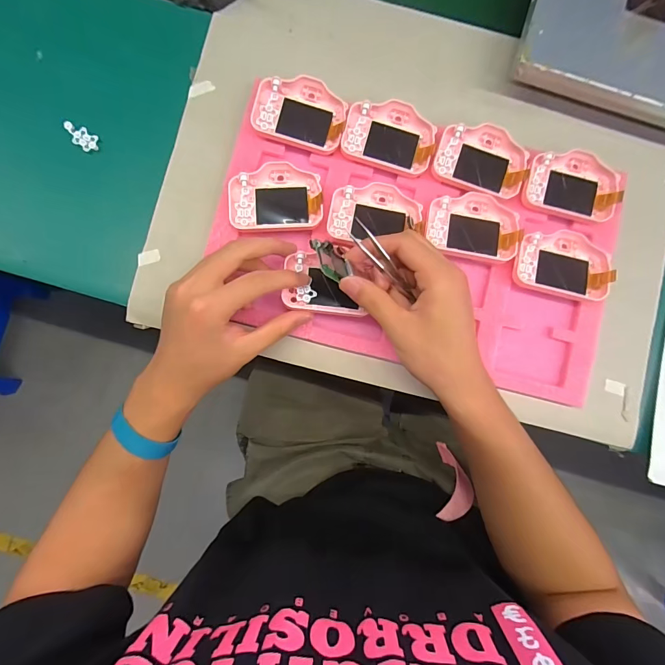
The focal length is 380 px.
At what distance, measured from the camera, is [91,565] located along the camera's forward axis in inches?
12.69

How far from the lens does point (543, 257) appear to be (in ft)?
1.16

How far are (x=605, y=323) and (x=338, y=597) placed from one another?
375 mm

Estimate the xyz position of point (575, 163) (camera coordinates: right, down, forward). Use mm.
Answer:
(232, -161, 358)

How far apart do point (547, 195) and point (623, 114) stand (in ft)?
0.33

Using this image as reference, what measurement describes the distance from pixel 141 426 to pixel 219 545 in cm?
14.8

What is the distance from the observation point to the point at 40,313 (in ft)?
3.39

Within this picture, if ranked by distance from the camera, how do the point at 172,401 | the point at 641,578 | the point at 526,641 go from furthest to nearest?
the point at 641,578 → the point at 172,401 → the point at 526,641

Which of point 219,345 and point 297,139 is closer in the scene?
point 219,345

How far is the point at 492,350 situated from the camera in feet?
1.14

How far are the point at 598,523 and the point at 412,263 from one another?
1274mm

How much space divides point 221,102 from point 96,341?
104.6cm

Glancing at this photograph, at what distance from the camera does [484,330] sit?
351 mm

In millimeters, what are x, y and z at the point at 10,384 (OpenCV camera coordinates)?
(-868, 139, 1012)

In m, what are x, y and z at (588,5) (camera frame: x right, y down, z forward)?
(0.232, -0.297, 0.341)

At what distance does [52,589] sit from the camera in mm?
306

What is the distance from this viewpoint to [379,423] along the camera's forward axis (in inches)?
21.29

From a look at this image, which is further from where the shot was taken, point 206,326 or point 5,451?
point 5,451

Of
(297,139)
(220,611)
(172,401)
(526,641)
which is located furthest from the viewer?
(297,139)

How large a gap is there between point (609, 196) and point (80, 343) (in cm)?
131.0

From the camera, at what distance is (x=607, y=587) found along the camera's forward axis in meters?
0.32

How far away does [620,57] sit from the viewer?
0.34 metres

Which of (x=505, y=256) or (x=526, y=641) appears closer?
(x=526, y=641)
